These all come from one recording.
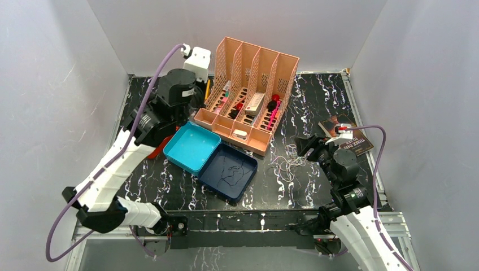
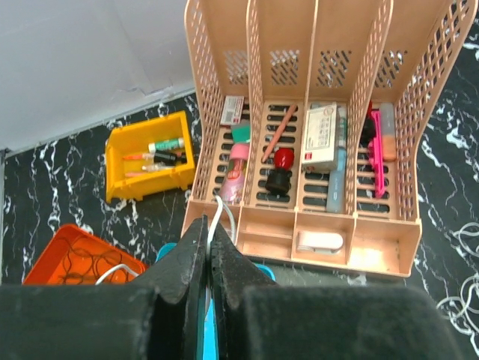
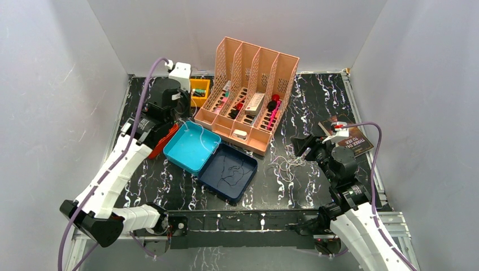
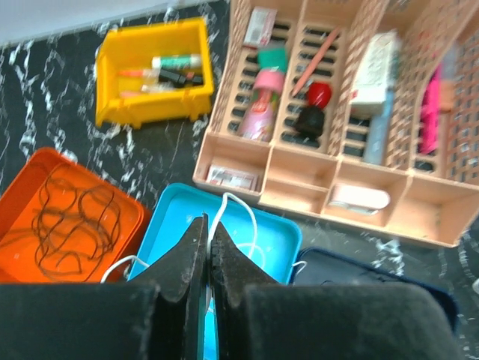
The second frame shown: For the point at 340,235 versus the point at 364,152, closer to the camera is the point at 340,235.
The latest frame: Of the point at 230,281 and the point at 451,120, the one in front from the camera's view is the point at 230,281.
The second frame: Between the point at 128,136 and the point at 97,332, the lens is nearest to the point at 97,332.
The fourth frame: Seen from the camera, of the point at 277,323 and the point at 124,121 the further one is the point at 124,121.
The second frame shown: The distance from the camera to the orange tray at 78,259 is 0.56 m.
